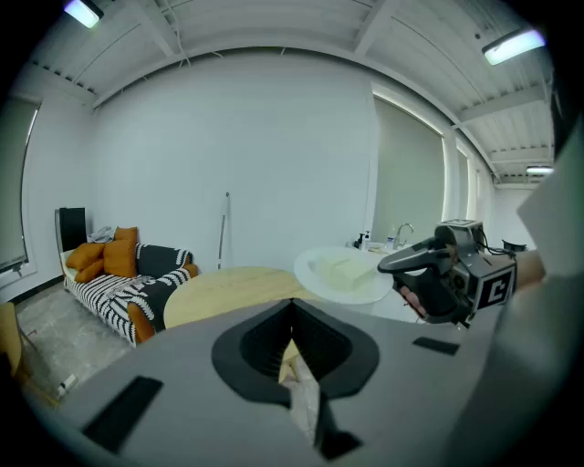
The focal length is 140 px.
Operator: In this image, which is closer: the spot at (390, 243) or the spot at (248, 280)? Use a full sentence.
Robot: In the depth comparison of the spot at (390, 243) and the spot at (248, 280), the closer one is the spot at (248, 280).
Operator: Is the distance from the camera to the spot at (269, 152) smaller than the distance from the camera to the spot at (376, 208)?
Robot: Yes
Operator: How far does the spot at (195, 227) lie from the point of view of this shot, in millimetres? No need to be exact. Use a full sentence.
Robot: Seen from the camera, the spot at (195, 227) lies at a depth of 990 mm.
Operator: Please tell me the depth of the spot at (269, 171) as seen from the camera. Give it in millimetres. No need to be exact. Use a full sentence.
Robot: The camera sees the spot at (269, 171) at a depth of 977 mm.
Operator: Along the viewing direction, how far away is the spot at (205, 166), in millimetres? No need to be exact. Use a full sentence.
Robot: The camera sees the spot at (205, 166) at a depth of 923 mm.
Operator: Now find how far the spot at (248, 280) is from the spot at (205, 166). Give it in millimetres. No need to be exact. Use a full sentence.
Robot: Taking depth into account, the spot at (205, 166) and the spot at (248, 280) are 947 mm apart.
